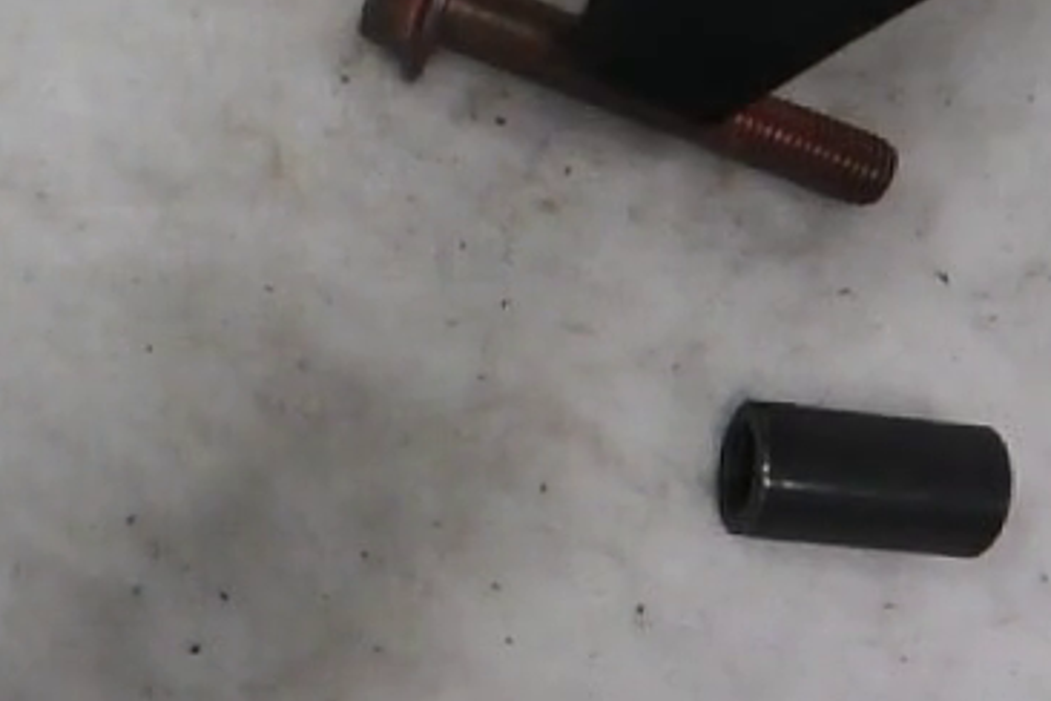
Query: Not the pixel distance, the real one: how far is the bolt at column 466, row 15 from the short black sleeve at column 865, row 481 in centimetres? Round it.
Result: Just about 8 cm.
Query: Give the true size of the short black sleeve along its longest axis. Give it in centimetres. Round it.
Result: Maybe 4 cm.
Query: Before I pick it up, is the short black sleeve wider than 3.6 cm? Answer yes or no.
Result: No.
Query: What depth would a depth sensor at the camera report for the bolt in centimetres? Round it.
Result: The bolt sits about 18 cm away.
